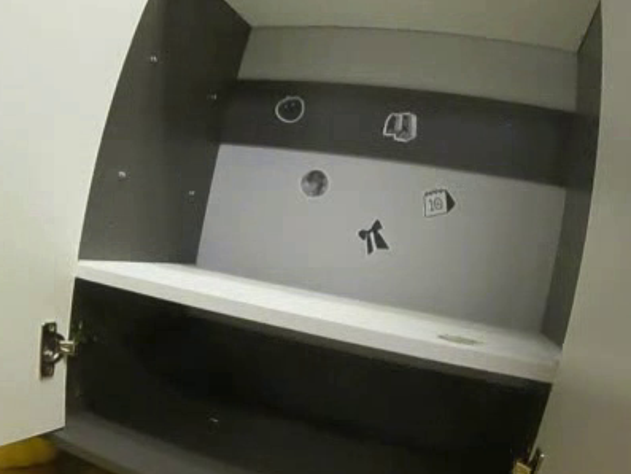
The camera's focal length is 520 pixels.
Give me the depth of the point at 7,167. (Unit: millimetres)
=> 397
Give me the depth of the point at 193,210. (Unit: millimetres)
=> 715
Give me the depth of the point at 77,347. (Unit: millimetres)
=> 521
Give me the depth of the point at 566,105. (Unit: millimetres)
=> 594
Give me the depth of the point at 530,155. (Unit: millimetres)
=> 607
Give me the depth of the point at 433,137. (Unit: millimetres)
=> 649
